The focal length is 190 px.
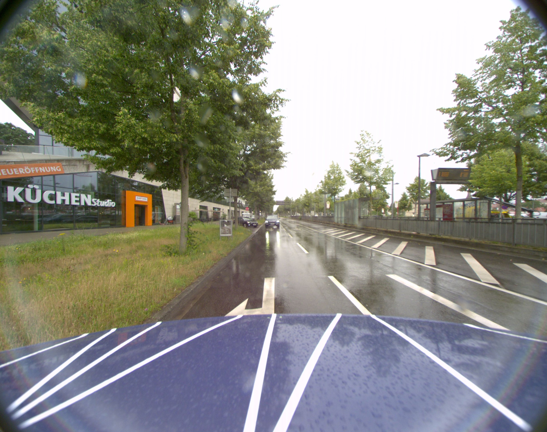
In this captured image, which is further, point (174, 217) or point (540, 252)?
point (174, 217)

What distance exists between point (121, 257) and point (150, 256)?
0.95m

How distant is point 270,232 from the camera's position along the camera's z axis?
2408cm

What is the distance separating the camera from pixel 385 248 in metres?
9.20

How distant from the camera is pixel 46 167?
13.8 metres

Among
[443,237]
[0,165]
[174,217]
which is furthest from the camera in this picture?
[174,217]

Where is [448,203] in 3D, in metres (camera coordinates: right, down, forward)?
(20.12, -1.66, 22.17)

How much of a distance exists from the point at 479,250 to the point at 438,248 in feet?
4.25

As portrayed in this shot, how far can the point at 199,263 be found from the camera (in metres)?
5.79

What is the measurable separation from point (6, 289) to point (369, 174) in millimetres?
19943

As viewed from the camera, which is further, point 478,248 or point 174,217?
point 174,217

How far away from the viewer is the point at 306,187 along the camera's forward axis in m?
46.4

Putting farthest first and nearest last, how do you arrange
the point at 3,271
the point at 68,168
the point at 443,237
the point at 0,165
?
the point at 68,168
the point at 0,165
the point at 443,237
the point at 3,271

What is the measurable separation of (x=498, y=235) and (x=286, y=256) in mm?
7698

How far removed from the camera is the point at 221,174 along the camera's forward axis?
879 cm

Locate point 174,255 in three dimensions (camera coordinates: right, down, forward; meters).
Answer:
(-3.32, 1.23, 6.37)

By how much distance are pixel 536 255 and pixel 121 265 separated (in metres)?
12.3

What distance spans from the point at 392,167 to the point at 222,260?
15.2 meters

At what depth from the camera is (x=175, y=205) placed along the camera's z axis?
30.8 meters

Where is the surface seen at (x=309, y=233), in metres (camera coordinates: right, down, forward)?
(3.14, 1.36, 17.11)

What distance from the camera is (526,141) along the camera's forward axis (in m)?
5.84

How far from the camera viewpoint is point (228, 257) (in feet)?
24.4

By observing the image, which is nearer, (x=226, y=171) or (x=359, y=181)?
(x=226, y=171)
